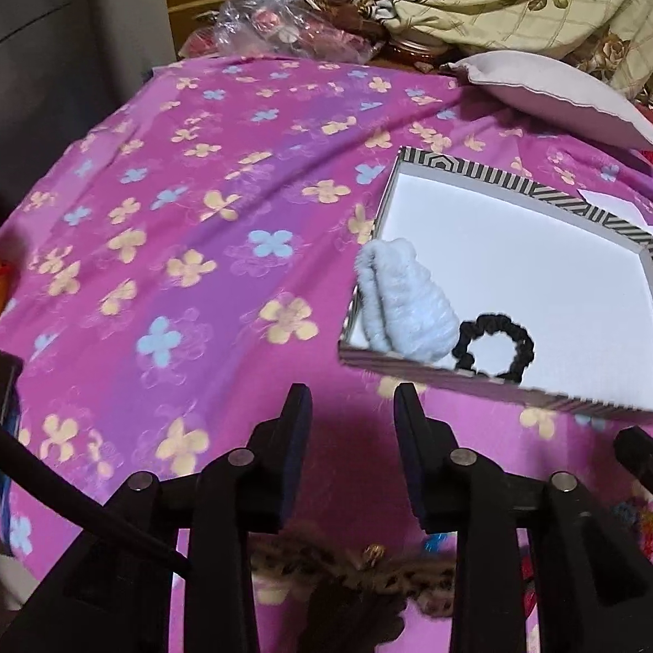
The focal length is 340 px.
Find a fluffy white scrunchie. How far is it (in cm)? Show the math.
Location: (410, 317)
Endpoints: (398, 238), (416, 360)
Span in pixels = √((416 - 398)² + (360 - 238)²) = 123 px
Real span ≈ 8.0 cm
Distance from the camera = focal length × real span / span in pixels = 340 × 8.0 / 123 = 22.1 cm
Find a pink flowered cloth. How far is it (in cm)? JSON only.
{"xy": [183, 253], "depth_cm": 26.9}
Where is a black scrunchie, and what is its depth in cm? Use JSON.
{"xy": [487, 322], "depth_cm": 23.6}
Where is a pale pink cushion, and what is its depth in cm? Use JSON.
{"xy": [542, 86], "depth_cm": 35.5}
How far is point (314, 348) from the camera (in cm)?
23.6
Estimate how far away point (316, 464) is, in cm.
19.4
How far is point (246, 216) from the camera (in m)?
0.298
